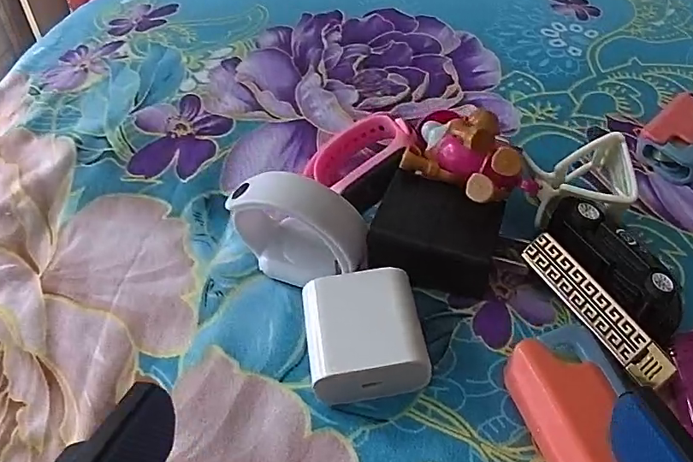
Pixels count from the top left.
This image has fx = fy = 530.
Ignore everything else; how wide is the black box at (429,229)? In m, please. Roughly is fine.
0.05 metres
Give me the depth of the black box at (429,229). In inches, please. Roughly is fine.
8 inches
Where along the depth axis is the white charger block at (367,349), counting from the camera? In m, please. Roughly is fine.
0.18 metres
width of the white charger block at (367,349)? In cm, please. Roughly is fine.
4 centimetres
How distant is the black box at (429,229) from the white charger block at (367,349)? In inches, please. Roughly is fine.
2 inches
